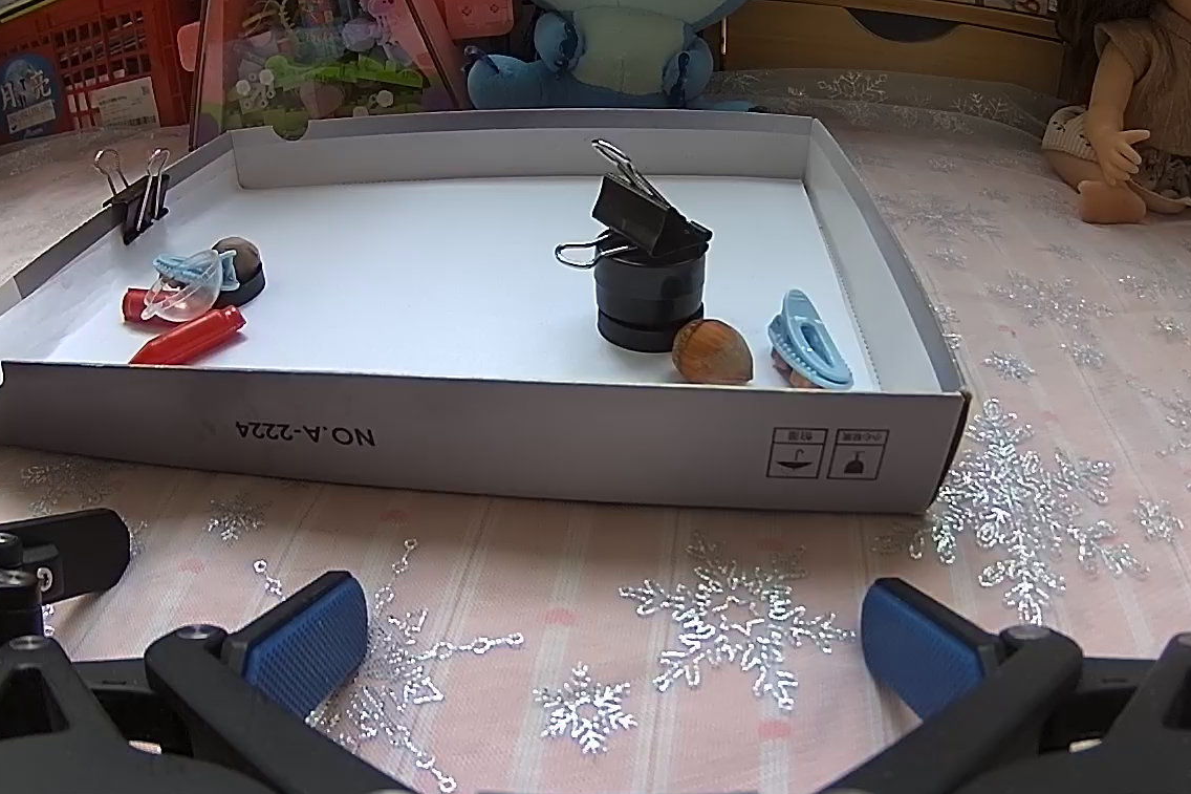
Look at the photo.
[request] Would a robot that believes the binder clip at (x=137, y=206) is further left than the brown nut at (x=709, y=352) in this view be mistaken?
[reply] no
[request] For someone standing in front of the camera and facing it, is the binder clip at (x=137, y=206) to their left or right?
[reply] right
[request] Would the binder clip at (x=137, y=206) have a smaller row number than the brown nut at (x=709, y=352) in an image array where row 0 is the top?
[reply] yes
